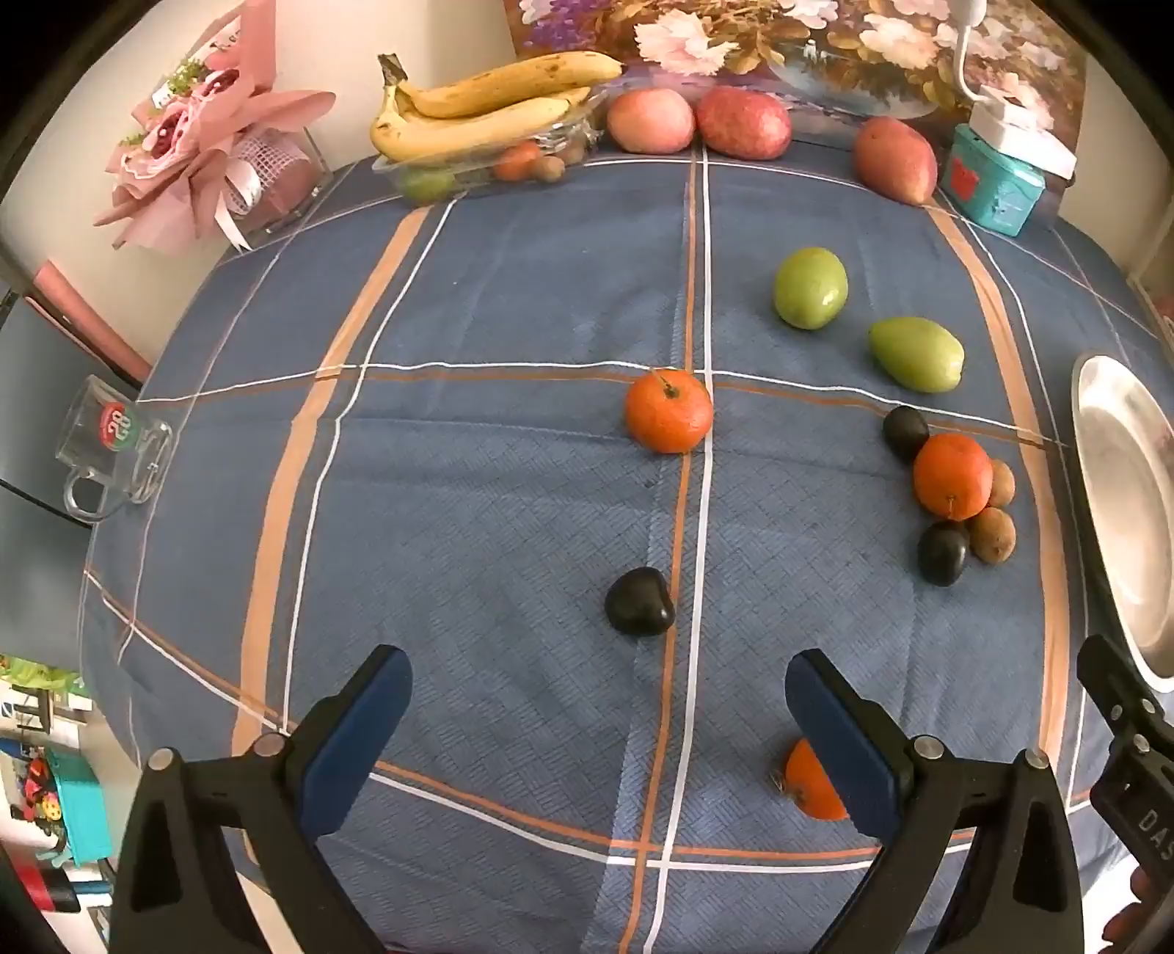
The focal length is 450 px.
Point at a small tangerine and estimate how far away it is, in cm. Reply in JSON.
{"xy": [668, 412], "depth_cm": 18.0}
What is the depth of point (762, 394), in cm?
20.1
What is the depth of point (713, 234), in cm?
24.3
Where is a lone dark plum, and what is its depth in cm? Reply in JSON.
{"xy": [640, 602], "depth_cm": 16.6}
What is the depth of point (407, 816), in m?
0.158
